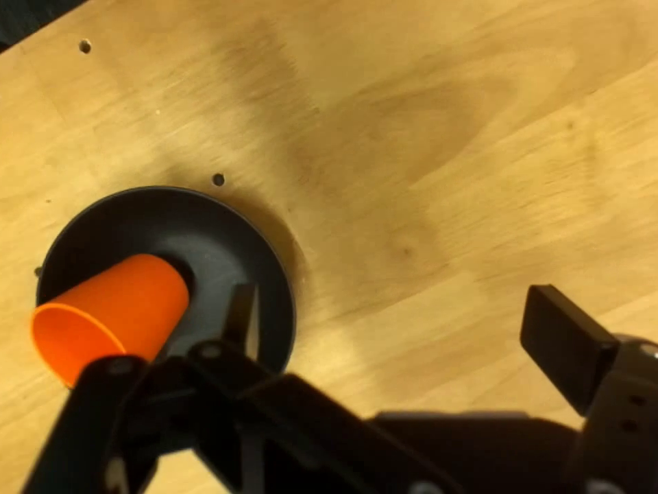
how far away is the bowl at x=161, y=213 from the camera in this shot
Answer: ~34.9cm.
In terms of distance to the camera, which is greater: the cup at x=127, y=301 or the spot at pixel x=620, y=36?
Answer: The spot at pixel x=620, y=36.
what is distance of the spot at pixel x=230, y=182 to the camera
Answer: ~37.1cm.
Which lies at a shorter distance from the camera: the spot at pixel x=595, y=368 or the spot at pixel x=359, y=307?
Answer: The spot at pixel x=595, y=368.
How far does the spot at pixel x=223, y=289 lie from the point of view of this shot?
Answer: ~37.9cm.
